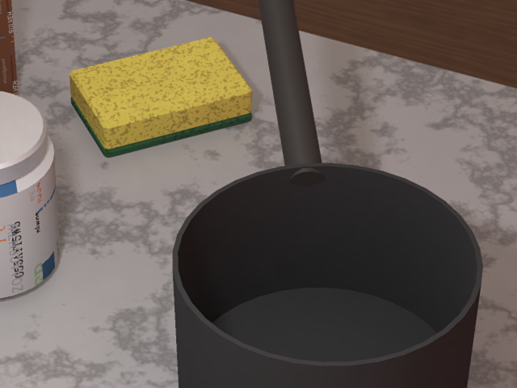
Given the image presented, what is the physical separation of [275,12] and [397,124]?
0.15 m

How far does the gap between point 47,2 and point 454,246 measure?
44.4 centimetres

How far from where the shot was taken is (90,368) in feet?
4.15

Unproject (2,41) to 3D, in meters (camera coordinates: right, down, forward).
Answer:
(-0.167, -0.099, 1.423)

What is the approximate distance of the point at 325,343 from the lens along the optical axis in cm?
127.7

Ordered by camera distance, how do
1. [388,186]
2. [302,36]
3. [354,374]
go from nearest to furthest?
1. [354,374]
2. [388,186]
3. [302,36]

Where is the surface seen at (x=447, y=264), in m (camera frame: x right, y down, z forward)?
(0.108, 0.040, 1.250)

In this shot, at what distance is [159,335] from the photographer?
1.29m

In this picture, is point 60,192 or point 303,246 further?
point 60,192

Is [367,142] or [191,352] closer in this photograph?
[191,352]

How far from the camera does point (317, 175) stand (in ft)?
4.14

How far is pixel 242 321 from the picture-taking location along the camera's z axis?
1.29 metres

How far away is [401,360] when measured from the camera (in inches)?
44.87

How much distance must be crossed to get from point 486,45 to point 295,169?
1664 mm

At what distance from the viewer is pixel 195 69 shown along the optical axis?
1.45 meters

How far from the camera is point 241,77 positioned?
1.44 meters

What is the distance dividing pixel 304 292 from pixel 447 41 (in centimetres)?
162.0
